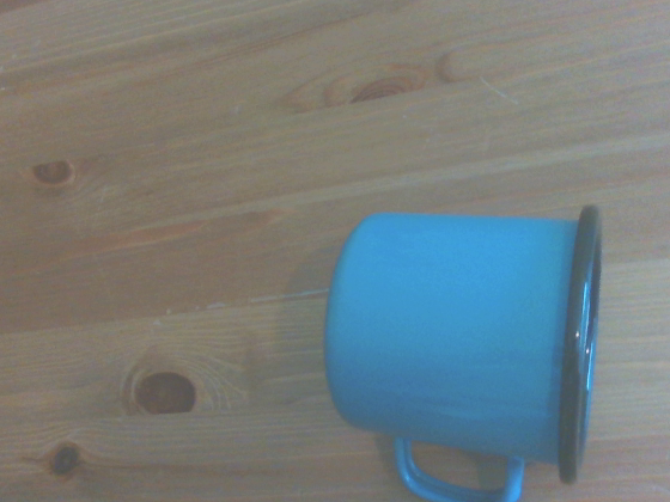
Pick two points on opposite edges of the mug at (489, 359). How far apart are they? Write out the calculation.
Actual size: about 8.4 cm
Edges: (326, 359), (592, 359)
Size in pixels = 592 - 326 = 266 px
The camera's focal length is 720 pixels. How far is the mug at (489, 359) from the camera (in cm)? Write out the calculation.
Depth = focal length * actual size / size in pixels = 720 * 8.4 / 266 = 22.7 cm
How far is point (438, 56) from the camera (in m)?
0.350
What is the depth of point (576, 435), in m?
0.221
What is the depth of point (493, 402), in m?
0.227
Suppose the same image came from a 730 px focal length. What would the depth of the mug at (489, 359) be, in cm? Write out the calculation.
Depth = focal length * actual size / size in pixels = 730 * 8.4 / 266 = 23.1 cm
